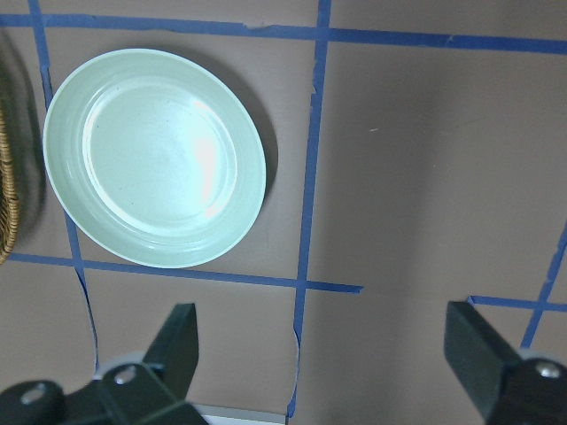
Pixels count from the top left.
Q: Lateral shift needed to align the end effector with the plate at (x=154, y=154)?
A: 0.140 m left
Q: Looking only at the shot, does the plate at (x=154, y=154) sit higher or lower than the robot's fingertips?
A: higher
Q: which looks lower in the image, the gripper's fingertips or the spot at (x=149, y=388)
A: the spot at (x=149, y=388)
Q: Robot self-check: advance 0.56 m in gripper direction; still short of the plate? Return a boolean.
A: false
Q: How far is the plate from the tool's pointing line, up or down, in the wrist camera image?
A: 0.044 m up
